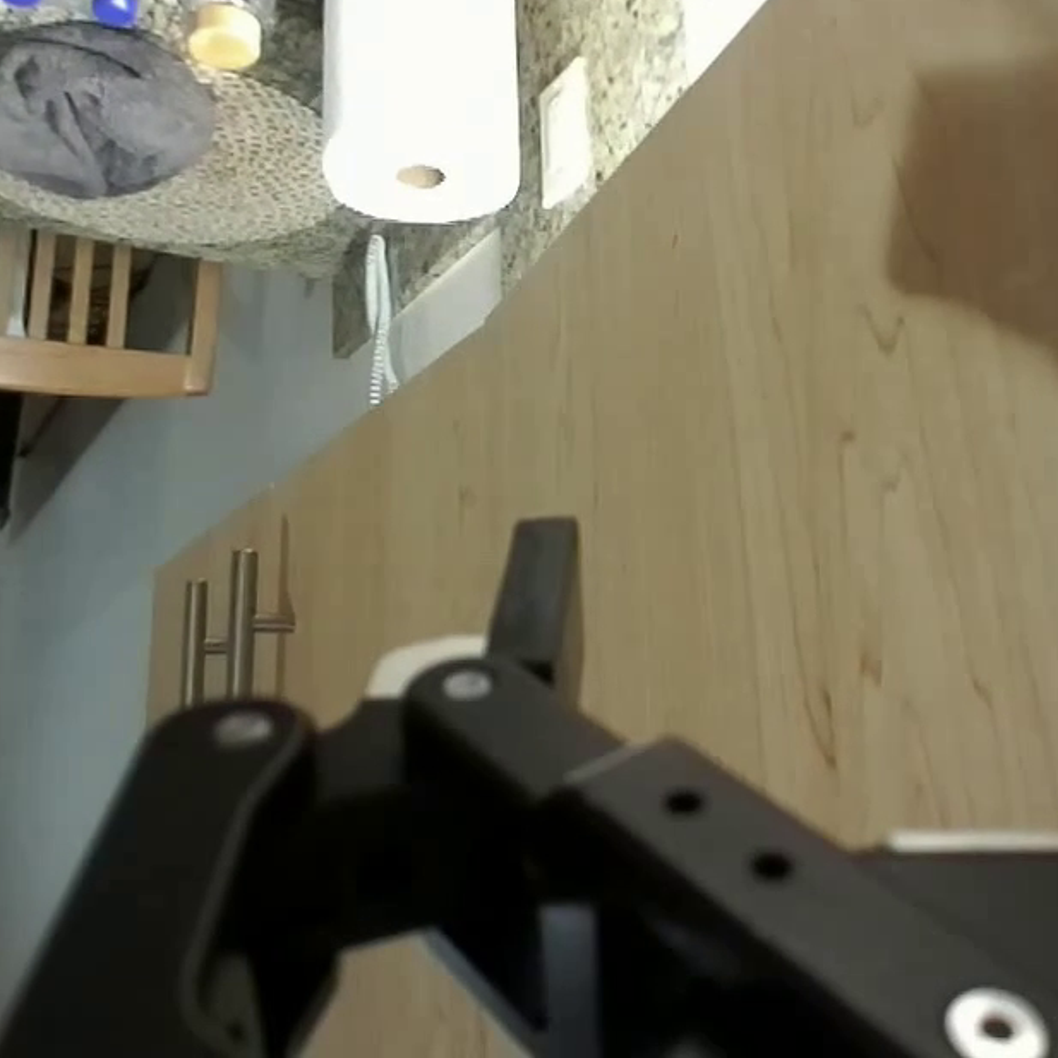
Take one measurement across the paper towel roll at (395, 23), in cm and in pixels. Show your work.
Physical size ≈ 15.3 cm
Edge pixels: (324, 23), (515, 23)
Apparent size = 515 - 324 = 191 px
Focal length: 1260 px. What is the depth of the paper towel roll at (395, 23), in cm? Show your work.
Depth = focal length · physical size / apparent size = 1260 · 15.3 / 191 = 100.9 cm
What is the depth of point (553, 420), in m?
0.451
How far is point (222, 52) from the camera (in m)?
0.929
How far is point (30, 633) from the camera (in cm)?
343.7
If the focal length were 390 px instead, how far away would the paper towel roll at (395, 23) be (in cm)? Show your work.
Depth = focal length · physical size / apparent size = 390 · 15.3 / 191 = 31.2 cm
